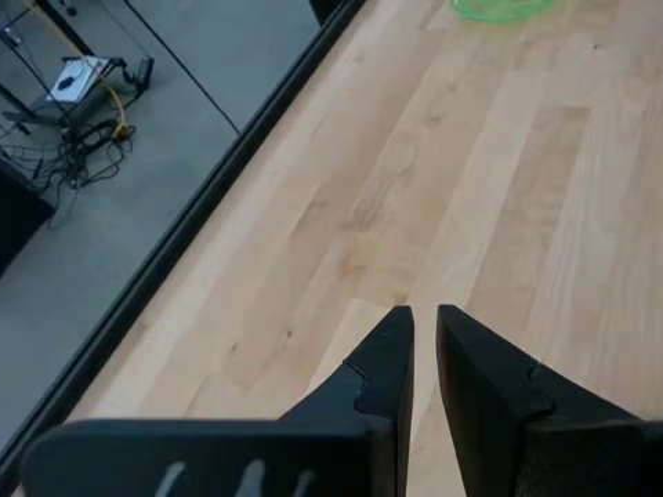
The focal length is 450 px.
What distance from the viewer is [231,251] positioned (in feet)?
1.51

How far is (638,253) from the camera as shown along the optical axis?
30.6cm

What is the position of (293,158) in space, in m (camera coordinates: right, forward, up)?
(-0.041, 0.511, 0.101)

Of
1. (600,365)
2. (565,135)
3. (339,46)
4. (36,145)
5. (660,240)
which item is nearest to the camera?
(600,365)

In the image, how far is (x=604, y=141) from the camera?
37.1 cm

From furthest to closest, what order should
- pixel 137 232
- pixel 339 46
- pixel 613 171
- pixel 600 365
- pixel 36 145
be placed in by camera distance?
pixel 36 145, pixel 137 232, pixel 339 46, pixel 613 171, pixel 600 365

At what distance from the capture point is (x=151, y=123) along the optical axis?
2432 millimetres

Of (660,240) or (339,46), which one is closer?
(660,240)

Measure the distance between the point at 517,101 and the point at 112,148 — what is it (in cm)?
239.2

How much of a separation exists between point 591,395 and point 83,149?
269.6 cm

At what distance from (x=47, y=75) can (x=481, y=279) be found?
3046 mm

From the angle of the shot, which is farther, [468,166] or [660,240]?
[468,166]

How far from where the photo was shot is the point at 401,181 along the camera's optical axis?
432 mm

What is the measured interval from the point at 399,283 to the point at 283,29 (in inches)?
97.14

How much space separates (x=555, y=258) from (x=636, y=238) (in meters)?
0.06

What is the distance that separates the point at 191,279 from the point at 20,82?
2.90 meters

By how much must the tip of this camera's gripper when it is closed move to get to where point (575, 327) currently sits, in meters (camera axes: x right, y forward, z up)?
(0.149, 0.188, -0.035)

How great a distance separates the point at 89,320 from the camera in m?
1.76

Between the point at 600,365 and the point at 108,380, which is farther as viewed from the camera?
the point at 108,380

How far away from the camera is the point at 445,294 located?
1.139 feet

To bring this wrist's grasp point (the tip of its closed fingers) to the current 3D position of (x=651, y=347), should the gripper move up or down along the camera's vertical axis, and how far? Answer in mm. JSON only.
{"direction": "down", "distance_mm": 45}

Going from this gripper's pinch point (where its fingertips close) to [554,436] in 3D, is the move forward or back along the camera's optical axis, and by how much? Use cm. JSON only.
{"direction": "back", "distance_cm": 6.1}

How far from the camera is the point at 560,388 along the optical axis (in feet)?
0.20

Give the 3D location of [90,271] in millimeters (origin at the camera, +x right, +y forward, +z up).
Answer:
(-970, 1916, -93)

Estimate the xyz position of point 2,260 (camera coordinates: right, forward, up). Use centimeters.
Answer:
(-143.1, 210.2, -5.2)

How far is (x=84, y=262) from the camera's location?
1.96 m

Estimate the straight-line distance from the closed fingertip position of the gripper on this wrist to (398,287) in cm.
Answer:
26.2
